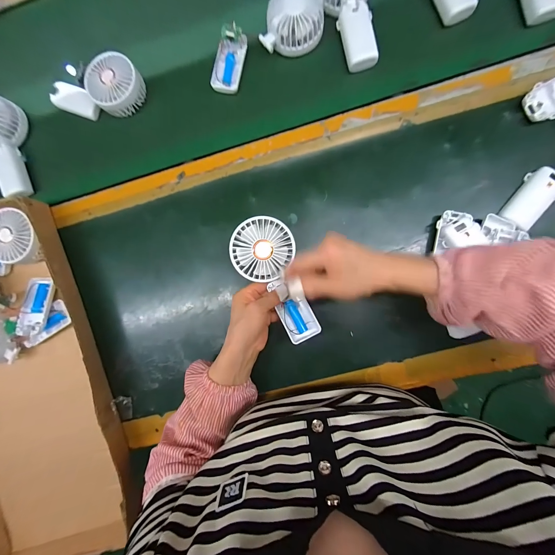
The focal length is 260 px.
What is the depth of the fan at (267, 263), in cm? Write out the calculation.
Edges: (249, 217), (299, 343)
True span ≈ 18.9 cm
Apparent span = √((299 − 249)² + (343 − 217)²) = 136 px
Depth = focal length × true span / apparent span = 260 × 18.9 / 136 = 36.1 cm
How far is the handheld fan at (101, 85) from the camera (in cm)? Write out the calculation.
Edges: (49, 94), (146, 93)
True span ≈ 16.4 cm
Apparent span = √((146 − 49)² + (94 − 93)²) = 97 px
Depth = focal length × true span / apparent span = 260 × 16.4 / 97 = 44.0 cm
